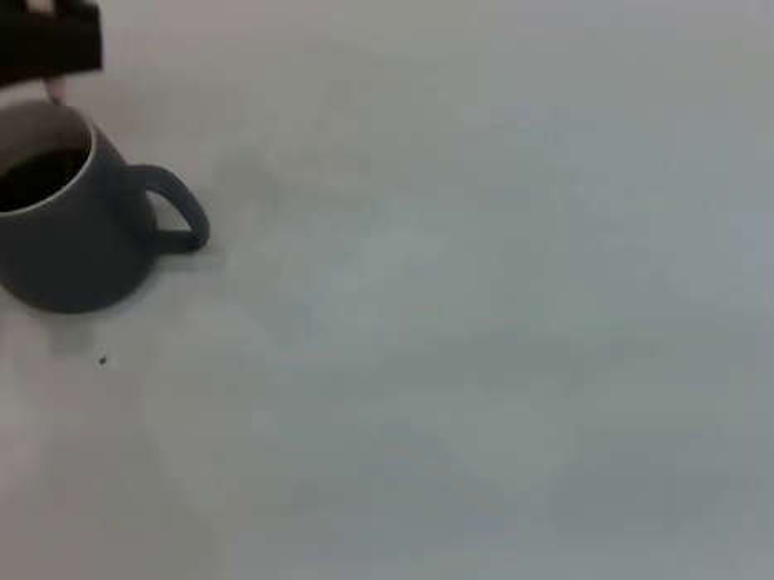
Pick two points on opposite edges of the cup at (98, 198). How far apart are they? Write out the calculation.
Actual size ≈ 10.2 cm
Edges: (98, 130), (98, 309)
Size in pixels = 309 − 130 = 179 px
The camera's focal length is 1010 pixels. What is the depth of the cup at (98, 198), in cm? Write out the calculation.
Depth = focal length × actual size ÷ size in pixels = 1010 × 10.2 ÷ 179 = 57.6 cm
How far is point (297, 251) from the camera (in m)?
0.596
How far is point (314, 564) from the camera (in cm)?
49.8
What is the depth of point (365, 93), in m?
0.659
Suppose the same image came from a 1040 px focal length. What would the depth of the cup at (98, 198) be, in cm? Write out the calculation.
Depth = focal length × actual size ÷ size in pixels = 1040 × 10.2 ÷ 179 = 59.3 cm
